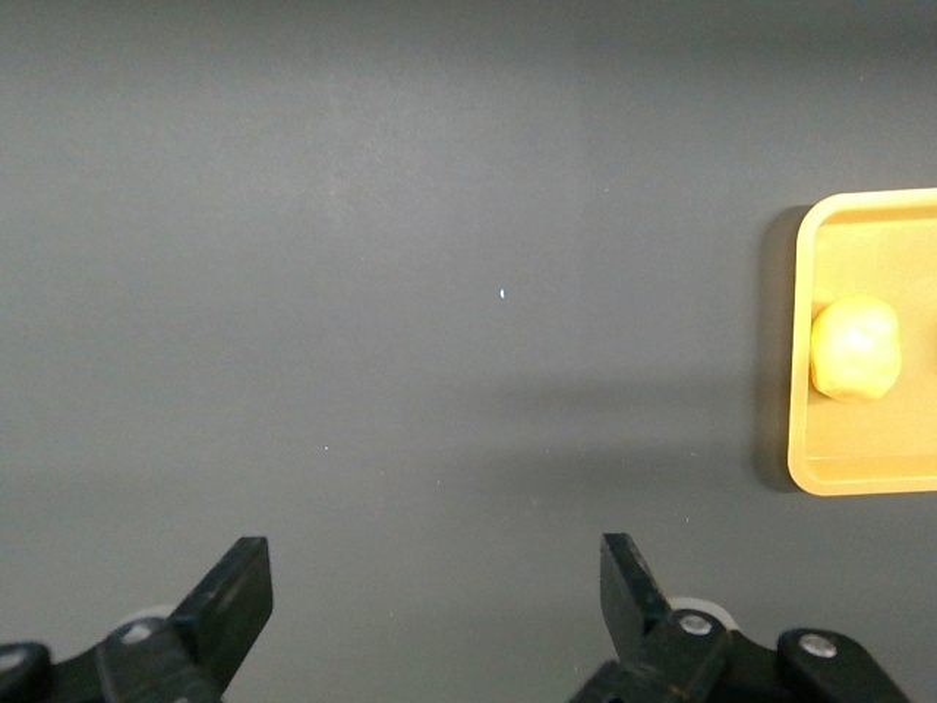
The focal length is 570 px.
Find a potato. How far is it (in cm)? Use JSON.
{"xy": [855, 347], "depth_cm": 45.6}
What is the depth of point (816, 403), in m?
0.515
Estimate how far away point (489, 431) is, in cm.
52.6
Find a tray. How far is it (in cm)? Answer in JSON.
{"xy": [864, 473], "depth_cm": 51.2}
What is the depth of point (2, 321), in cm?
51.3
